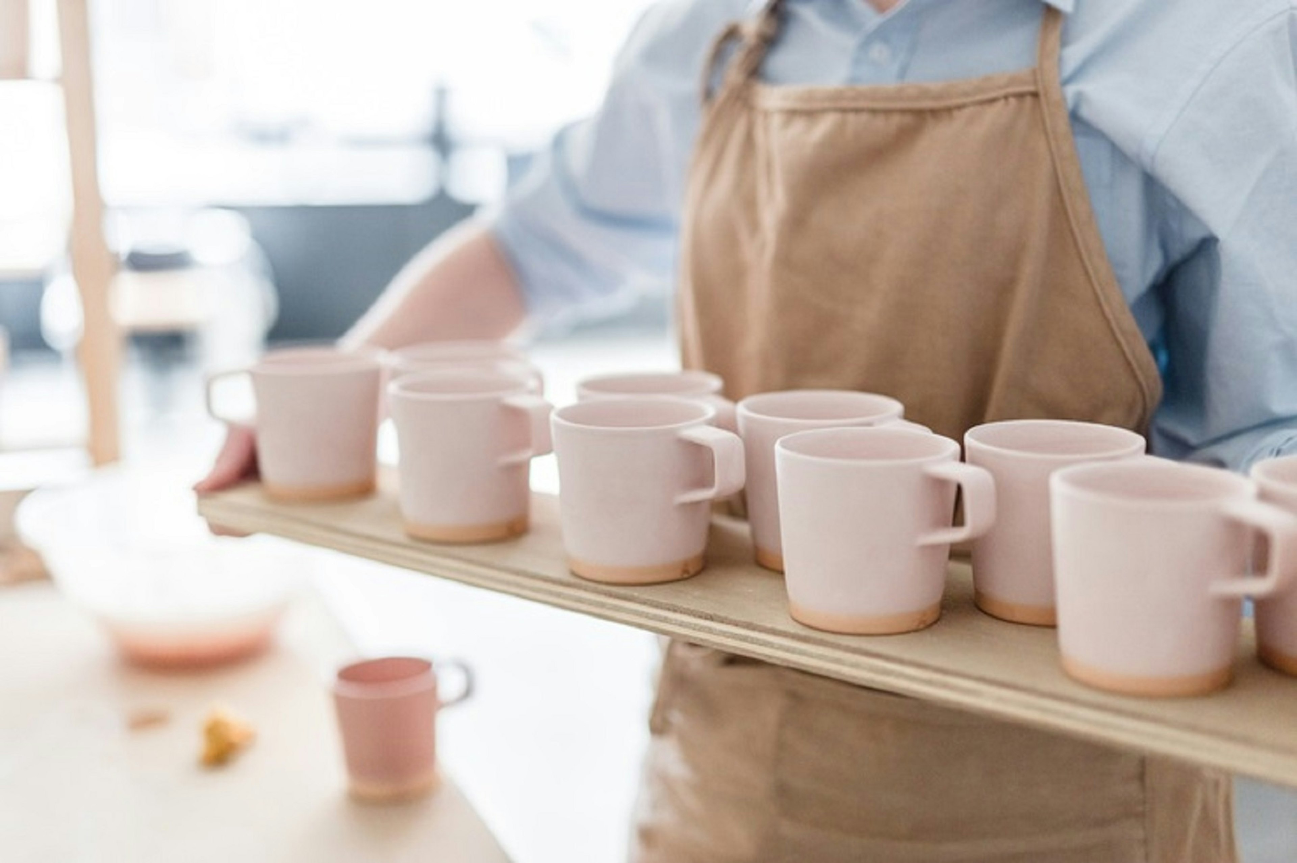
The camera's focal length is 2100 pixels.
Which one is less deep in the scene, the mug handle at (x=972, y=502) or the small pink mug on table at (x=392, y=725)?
Between the mug handle at (x=972, y=502) and the small pink mug on table at (x=392, y=725), the one more in the foreground is the mug handle.
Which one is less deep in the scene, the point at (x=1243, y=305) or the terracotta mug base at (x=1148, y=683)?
Between the point at (x=1243, y=305) and the terracotta mug base at (x=1148, y=683), the one more in the foreground is the terracotta mug base at (x=1148, y=683).
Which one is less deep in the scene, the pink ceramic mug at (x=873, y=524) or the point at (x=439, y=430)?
Between the pink ceramic mug at (x=873, y=524) and the point at (x=439, y=430), the one more in the foreground is the pink ceramic mug at (x=873, y=524).
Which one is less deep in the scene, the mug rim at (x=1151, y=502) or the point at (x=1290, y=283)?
Between the mug rim at (x=1151, y=502) and the point at (x=1290, y=283), the one more in the foreground is the mug rim at (x=1151, y=502).
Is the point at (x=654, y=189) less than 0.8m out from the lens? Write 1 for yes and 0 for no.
0
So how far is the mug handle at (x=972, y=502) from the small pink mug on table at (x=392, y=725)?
The mug handle at (x=972, y=502) and the small pink mug on table at (x=392, y=725) sit about 0.463m from each other.
